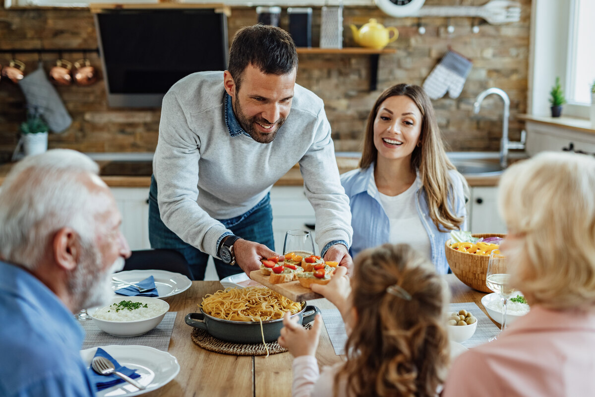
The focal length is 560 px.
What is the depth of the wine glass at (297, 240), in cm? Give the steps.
Edge pixels: (284, 242), (313, 242)
Actual size ≈ 9.2 cm
Apparent size = 313 - 284 = 29 px
Depth = focal length · actual size / apparent size = 560 · 9.2 / 29 = 177.7 cm
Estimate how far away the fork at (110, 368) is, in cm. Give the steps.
Edge pixels: (93, 357), (142, 389)
Actual size ≈ 14.3 cm
Apparent size = √((142 - 93)² + (389 - 357)²) = 59 px
Depth = focal length · actual size / apparent size = 560 · 14.3 / 59 = 135.7 cm
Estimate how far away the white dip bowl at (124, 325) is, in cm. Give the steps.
Edge pixels: (91, 314), (164, 314)
Actual size ≈ 21.5 cm
Apparent size = 164 - 91 = 73 px
Depth = focal length · actual size / apparent size = 560 · 21.5 / 73 = 164.9 cm
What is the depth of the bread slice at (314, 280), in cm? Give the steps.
Edge pixels: (299, 281), (329, 275)
Actual size ≈ 8.4 cm
Apparent size = √((329 - 299)² + (281 - 275)²) = 31 px
Depth = focal length · actual size / apparent size = 560 · 8.4 / 31 = 151.7 cm
